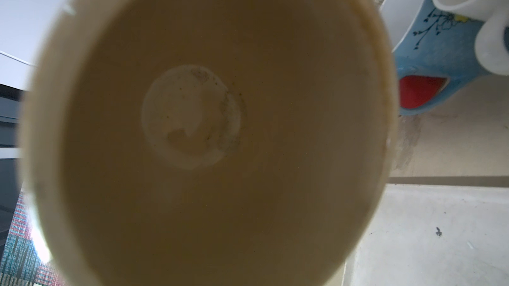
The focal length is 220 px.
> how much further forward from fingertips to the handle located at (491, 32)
0.077 m
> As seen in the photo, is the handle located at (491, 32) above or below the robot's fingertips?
Above
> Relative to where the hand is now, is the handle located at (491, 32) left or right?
Right
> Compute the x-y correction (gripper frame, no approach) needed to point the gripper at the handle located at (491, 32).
Right 0.150 m; up 0.087 m
